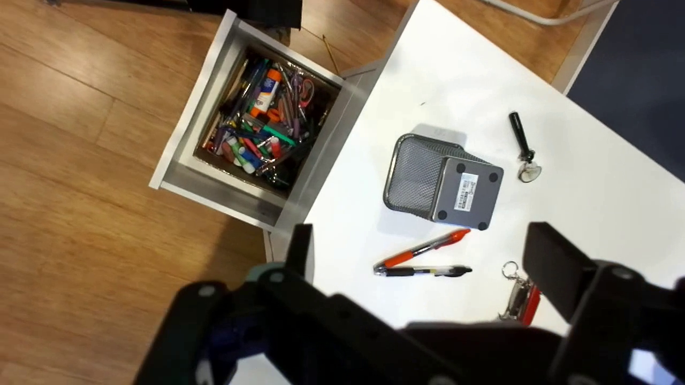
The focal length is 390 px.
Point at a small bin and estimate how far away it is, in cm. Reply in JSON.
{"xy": [469, 192], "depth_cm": 40.2}
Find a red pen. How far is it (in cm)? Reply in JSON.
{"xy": [422, 249], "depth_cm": 52.4}
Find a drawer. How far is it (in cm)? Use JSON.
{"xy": [188, 130], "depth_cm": 71.7}
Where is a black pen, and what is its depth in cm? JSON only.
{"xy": [425, 271], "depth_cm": 53.0}
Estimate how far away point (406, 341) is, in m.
0.08
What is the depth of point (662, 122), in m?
1.13
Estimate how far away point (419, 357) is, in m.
0.07
